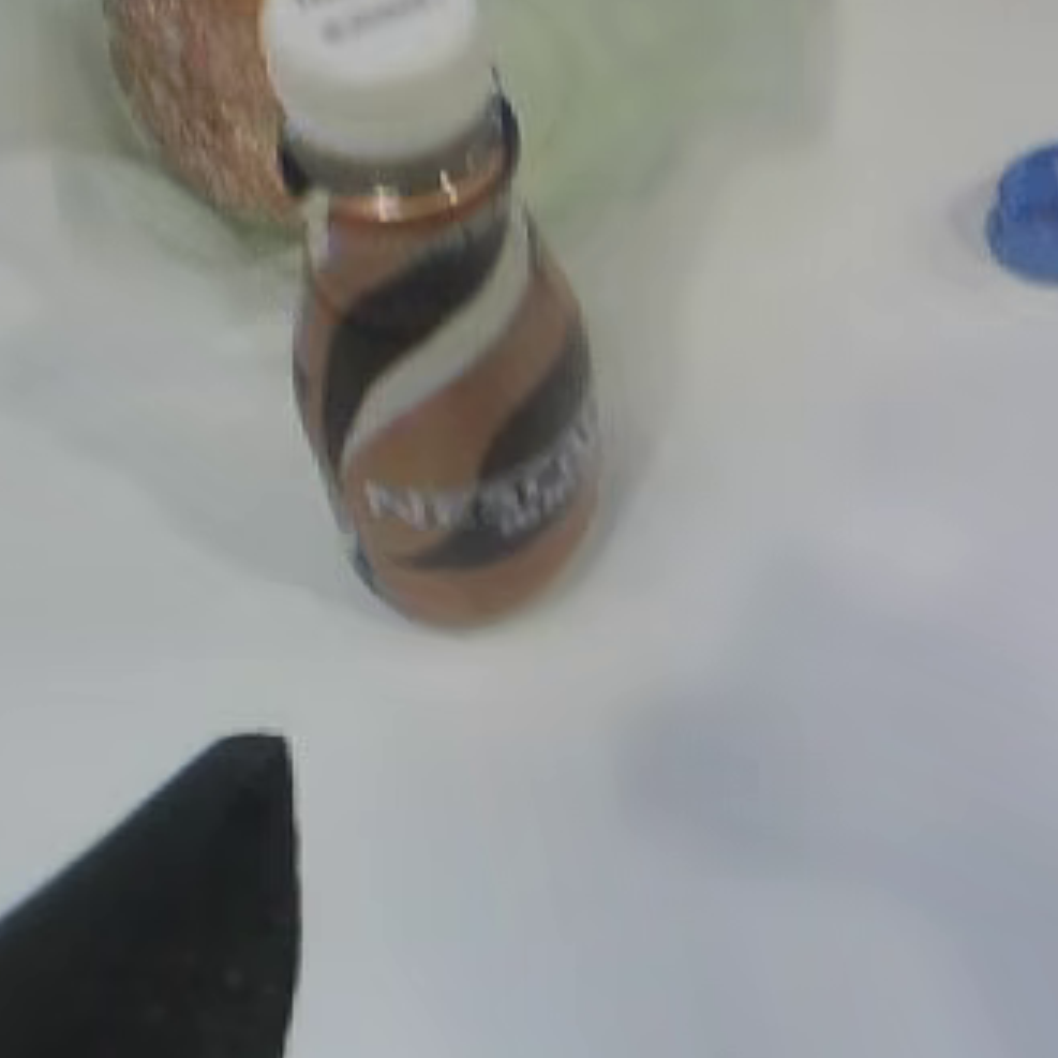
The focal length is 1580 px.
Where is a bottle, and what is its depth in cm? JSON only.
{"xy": [445, 352], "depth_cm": 26.8}
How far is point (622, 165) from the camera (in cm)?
42.5
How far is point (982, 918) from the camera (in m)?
0.320
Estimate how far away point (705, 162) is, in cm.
42.7
